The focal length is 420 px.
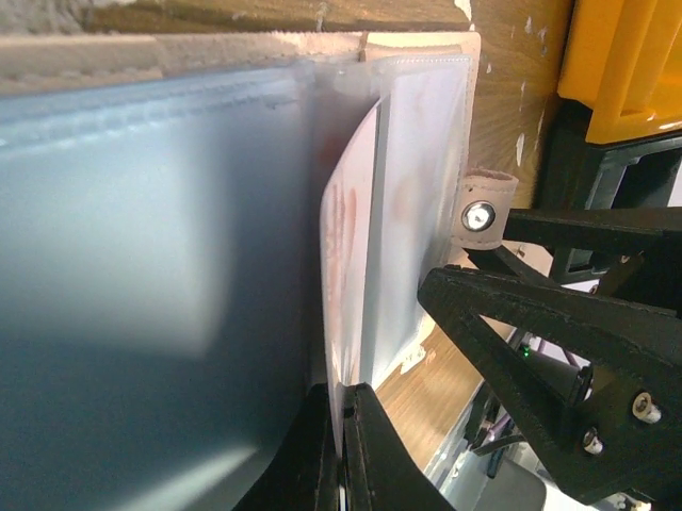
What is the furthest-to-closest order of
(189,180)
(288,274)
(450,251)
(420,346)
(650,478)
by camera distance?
(420,346) → (450,251) → (650,478) → (288,274) → (189,180)

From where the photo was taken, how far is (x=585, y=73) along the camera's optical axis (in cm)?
20.6

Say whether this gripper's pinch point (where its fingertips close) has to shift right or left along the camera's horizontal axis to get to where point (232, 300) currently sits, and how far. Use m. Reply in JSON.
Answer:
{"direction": "left", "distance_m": 0.018}

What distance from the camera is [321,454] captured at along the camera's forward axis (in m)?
0.065

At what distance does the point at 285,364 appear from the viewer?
3.45 inches

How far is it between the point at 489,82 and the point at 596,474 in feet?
0.407

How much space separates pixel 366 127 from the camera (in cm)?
8.1

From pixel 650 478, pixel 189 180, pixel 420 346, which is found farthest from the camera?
pixel 420 346

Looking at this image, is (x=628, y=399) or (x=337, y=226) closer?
(x=337, y=226)

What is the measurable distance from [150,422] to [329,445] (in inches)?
1.23

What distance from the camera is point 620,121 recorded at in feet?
0.655

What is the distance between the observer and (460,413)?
1.058ft

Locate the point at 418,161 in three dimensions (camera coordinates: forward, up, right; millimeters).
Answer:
(106, 25, 20)

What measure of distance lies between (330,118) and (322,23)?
1.5 cm

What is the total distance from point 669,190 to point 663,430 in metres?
0.241

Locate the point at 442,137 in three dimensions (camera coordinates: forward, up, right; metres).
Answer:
(0.114, 0.033, 0.028)

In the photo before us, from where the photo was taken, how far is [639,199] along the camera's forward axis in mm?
274

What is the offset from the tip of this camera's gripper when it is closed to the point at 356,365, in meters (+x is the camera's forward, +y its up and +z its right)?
(0.011, 0.007, 0.004)

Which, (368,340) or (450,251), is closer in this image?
(368,340)

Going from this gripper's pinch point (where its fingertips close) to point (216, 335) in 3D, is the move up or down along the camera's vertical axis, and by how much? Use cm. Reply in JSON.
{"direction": "up", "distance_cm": 2.2}

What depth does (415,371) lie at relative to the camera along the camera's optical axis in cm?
18.1

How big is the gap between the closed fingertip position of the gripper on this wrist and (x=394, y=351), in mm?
43

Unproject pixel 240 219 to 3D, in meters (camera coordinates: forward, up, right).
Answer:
(0.065, 0.006, -0.015)

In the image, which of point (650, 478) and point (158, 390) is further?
point (650, 478)

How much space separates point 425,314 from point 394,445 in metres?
0.088

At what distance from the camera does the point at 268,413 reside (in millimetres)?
89

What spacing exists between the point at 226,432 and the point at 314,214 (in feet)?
0.148
